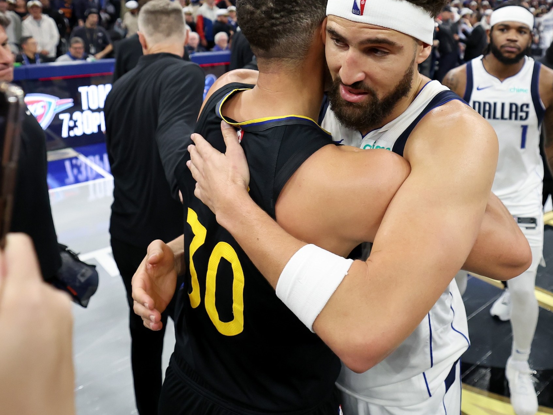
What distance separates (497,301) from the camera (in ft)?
13.5

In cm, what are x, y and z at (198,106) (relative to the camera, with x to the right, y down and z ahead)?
(-39, -51, 272)

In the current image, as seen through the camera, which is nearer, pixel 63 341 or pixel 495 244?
pixel 63 341

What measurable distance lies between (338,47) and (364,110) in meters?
0.22

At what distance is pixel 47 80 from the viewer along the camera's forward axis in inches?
295

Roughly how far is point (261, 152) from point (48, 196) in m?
1.36

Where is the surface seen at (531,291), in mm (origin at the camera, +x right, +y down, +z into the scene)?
(1465, 482, 3054)

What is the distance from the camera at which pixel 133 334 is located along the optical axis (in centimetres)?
276

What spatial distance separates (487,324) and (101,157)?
5.73m

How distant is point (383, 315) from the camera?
1.23 m

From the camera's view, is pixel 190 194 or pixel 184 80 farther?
pixel 184 80

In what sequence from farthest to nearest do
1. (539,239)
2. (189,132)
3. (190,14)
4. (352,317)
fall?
(190,14), (539,239), (189,132), (352,317)

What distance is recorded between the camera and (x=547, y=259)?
189 inches

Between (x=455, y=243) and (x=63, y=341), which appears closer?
(x=63, y=341)

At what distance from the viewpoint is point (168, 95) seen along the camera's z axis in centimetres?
276

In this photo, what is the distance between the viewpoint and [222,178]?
4.74 feet

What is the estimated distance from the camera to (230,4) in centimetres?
1378

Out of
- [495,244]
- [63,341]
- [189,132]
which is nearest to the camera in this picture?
[63,341]

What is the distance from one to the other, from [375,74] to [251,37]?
0.41 meters

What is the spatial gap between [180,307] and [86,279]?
0.99m

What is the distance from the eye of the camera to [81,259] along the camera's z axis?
15.3ft

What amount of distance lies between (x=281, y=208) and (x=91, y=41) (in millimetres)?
9413

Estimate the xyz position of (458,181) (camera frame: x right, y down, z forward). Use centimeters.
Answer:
(46, -7, 135)
